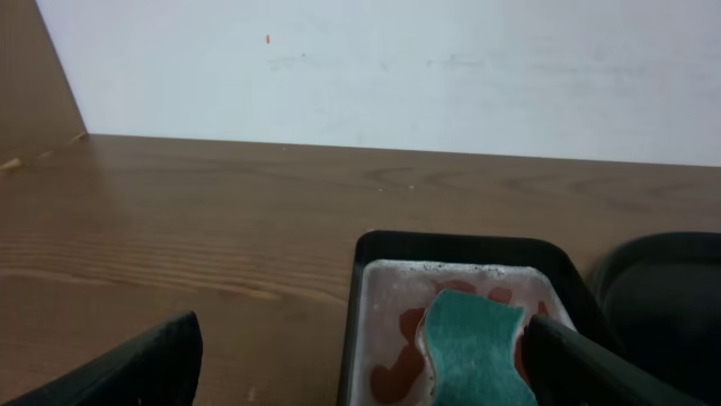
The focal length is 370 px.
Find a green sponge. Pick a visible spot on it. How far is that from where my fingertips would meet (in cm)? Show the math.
Where the fingertips would meet: pixel (359, 333), depth ≈ 9.5 cm
Green sponge: pixel (471, 325), depth ≈ 25.9 cm
Forward = object depth − fingertip depth = 25.9 − 9.5 = 16.4 cm
Right of the fingertips ≈ 7.8 cm
Down from the fingertips ≈ 5.2 cm
Distance = √(forward² + right² + down²) = √(16.4² + 7.8² + 5.2²) = 18.9 cm
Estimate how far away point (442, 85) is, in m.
0.537
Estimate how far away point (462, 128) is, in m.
0.569
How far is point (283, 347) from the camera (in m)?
0.277
